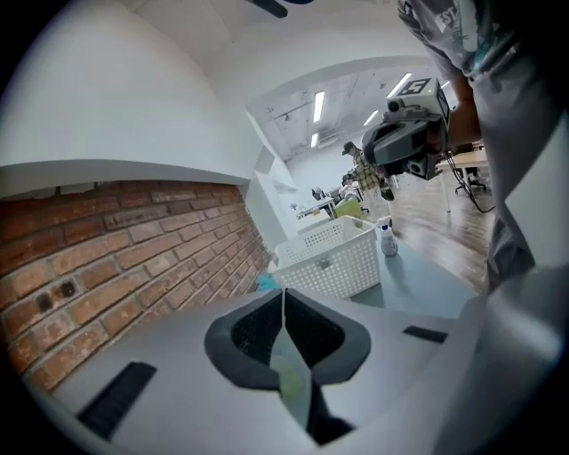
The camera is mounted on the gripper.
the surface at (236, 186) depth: 103.7 centimeters.
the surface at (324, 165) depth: 462.8 centimeters.
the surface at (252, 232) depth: 98.7 centimeters.
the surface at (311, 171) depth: 474.1 centimeters.
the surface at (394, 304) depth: 28.7 centimeters.
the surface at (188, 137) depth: 45.6 centimeters.
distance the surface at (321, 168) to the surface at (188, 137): 488.1 centimeters.
